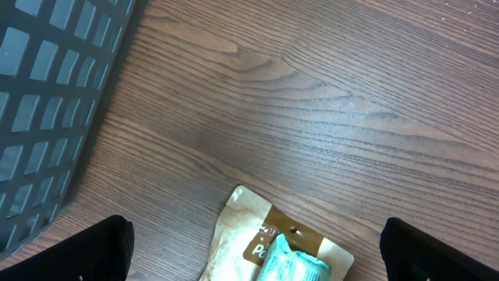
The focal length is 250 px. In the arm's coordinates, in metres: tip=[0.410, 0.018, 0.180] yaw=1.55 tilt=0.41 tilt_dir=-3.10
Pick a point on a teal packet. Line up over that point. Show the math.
Teal packet: pixel (290, 265)
Going straight down, the gripper lands at: (255, 164)
Gap right in the image ≈ 0.036 m
Gap up in the image ≈ -0.095 m
Image right, in the arm's axes = (cos(yaw), sin(yaw)) = (cos(1.55), sin(1.55)) = (0.021, 1.000)
Image up, in the arm's axes = (-sin(yaw), cos(yaw)) = (-1.000, 0.021)
Move = gap right × image right + gap up × image up = 0.036 × (0.021, 1.000) + (-0.095) × (-1.000, 0.021) = (0.096, 0.034) m
New position = tip + move = (0.410, 0.018) + (0.096, 0.034) = (0.506, 0.052) m
Length of the move = √(0.096² + 0.034²) = 0.102 m
Lined up already (within 0.02 m)? 0.102 ≥ 0.02, so no
